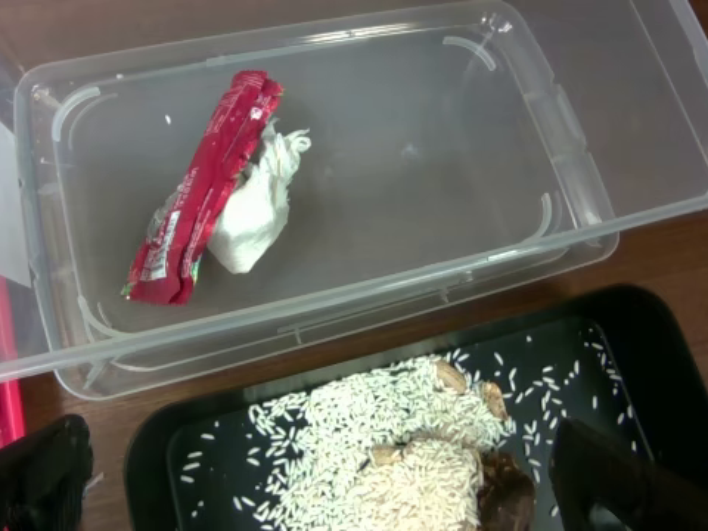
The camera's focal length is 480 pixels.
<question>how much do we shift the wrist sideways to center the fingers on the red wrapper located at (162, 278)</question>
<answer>My estimate is 70 millimeters to the left.</answer>
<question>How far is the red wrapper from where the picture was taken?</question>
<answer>210 millimeters, roughly.</answer>
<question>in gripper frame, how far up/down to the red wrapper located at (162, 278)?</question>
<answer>The gripper should go 22 millimeters down.</answer>
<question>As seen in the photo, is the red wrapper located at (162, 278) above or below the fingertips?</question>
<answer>The red wrapper located at (162, 278) appears above the fingertips in the photo.</answer>
